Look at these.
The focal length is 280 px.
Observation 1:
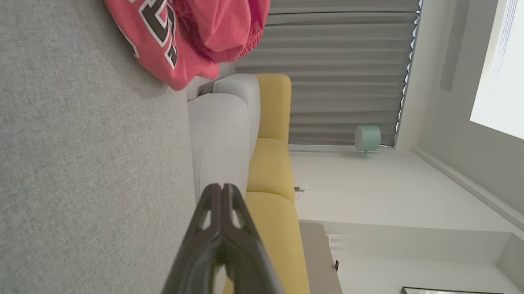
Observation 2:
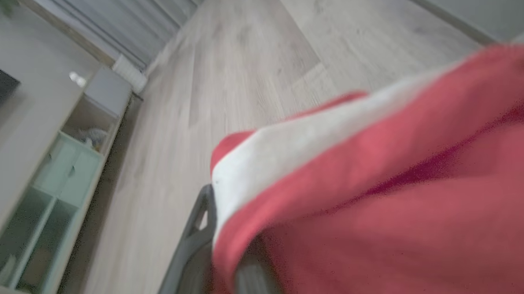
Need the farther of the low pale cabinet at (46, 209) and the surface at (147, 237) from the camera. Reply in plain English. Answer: The low pale cabinet at (46, 209) lies farther out.
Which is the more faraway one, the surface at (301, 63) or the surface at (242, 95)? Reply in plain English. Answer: Looks like the surface at (242, 95).
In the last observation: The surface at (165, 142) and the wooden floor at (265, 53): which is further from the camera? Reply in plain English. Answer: I think the surface at (165, 142).
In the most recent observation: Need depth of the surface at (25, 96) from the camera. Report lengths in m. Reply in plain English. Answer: Approximately 1.98 meters.
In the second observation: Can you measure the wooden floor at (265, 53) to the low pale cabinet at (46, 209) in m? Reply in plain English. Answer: My estimate is 1.42 meters.
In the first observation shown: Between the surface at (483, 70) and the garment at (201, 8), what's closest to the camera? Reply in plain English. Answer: Pretty sure it's the garment at (201, 8).
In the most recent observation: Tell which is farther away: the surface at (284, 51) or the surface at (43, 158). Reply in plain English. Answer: It's the surface at (43, 158).
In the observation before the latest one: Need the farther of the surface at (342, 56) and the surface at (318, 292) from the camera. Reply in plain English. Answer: My answer is the surface at (342, 56).
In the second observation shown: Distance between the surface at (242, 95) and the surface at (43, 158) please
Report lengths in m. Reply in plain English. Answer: Close to 1.21 meters.
